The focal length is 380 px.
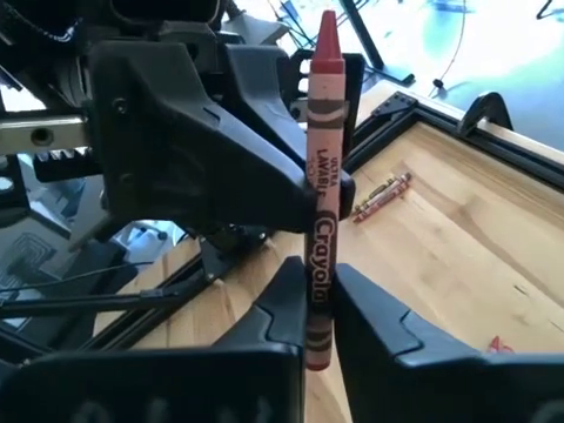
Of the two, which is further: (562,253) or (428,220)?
(428,220)

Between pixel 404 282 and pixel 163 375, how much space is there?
43.2cm

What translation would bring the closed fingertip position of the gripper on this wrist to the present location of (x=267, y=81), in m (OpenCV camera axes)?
(-0.019, -0.066, 0.032)

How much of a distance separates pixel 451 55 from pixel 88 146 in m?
2.540

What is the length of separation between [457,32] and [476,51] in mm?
329

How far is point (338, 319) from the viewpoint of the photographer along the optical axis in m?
0.089

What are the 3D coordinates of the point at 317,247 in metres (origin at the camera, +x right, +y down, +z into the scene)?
(0.009, 0.009, 0.097)

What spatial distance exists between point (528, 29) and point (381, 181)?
2.039m

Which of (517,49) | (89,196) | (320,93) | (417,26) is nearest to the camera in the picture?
(320,93)

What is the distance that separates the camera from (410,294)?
422 millimetres

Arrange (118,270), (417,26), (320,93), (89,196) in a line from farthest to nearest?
(417,26)
(118,270)
(89,196)
(320,93)

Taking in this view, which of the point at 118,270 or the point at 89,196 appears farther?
the point at 118,270

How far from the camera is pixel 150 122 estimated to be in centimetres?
12.5

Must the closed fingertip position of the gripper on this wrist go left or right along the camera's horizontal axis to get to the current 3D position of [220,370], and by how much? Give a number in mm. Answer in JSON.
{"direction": "left", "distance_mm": 19}

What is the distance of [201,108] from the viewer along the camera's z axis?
115mm

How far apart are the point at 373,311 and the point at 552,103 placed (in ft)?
6.320

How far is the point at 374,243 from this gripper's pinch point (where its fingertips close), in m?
0.406

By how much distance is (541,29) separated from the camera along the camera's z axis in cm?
192.1

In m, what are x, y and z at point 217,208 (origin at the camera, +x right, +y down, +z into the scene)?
(-0.019, -0.001, 0.116)

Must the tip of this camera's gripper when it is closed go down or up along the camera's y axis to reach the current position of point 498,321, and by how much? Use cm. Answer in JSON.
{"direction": "down", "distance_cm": 8.4}

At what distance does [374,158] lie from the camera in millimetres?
615

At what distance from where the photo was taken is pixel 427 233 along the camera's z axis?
46.2cm

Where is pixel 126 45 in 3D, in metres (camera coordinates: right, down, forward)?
(-0.047, -0.050, 0.116)

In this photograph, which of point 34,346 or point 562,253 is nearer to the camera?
point 562,253

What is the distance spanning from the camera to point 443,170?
51.0cm

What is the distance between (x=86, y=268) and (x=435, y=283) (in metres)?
1.565

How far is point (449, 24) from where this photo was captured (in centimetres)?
248.4
